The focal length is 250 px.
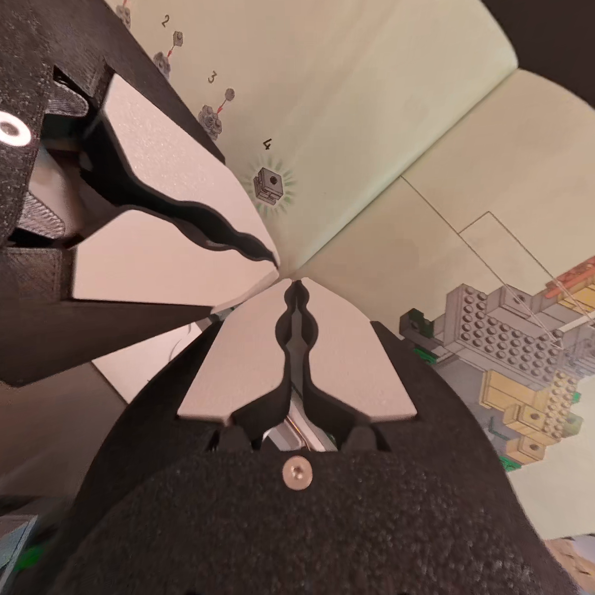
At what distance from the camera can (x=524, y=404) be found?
104 mm

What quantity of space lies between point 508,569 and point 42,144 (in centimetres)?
13.1

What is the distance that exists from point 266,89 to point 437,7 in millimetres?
69

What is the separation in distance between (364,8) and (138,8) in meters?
0.129

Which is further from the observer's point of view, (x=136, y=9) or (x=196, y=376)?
(x=136, y=9)

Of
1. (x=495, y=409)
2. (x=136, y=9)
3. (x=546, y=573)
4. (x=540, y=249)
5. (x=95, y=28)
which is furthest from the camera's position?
(x=136, y=9)

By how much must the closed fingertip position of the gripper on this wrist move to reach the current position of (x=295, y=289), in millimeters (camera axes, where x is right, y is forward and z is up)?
(-1, -24, -5)

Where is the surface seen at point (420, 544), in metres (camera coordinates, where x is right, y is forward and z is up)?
(0.020, 0.041, -0.041)

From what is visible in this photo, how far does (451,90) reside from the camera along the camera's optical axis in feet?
0.309

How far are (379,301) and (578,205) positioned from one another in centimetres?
7.1

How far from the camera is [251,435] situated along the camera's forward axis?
7.1 cm

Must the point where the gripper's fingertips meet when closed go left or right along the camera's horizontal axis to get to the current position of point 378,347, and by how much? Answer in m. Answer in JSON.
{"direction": "right", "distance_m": 0.027}

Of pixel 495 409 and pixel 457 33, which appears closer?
pixel 457 33

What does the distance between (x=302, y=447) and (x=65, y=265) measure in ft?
0.438

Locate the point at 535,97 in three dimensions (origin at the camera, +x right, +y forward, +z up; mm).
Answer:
(79, 83, 67)

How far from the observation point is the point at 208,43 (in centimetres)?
12.2

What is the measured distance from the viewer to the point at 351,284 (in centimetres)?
11.6

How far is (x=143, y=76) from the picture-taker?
7.2cm

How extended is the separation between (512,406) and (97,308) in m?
0.153

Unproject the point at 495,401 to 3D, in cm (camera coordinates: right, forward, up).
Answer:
(8.5, 10.7, -4.5)

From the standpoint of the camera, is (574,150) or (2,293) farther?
(574,150)

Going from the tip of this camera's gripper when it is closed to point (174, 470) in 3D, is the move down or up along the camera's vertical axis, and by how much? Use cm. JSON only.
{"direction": "down", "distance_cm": 4.3}

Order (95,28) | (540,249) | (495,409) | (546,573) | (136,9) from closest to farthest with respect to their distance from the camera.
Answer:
(546,573) < (95,28) < (540,249) < (495,409) < (136,9)

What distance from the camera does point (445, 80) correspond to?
0.306ft

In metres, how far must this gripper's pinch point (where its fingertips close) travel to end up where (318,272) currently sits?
0.021

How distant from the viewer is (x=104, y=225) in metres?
0.063

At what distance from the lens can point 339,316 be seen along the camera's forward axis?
0.099 meters
